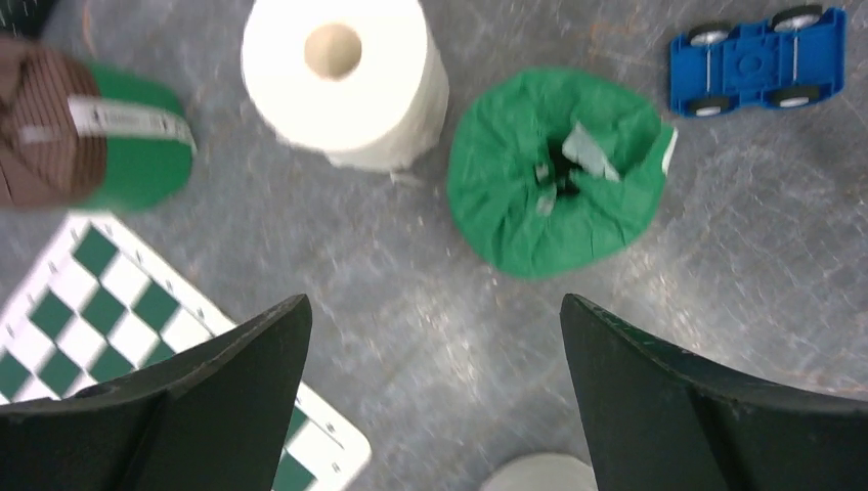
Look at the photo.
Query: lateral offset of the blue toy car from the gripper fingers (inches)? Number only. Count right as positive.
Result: +8.6
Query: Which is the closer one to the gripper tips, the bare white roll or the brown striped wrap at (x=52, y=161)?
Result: bare white roll
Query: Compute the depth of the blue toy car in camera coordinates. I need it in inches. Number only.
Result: 11.4
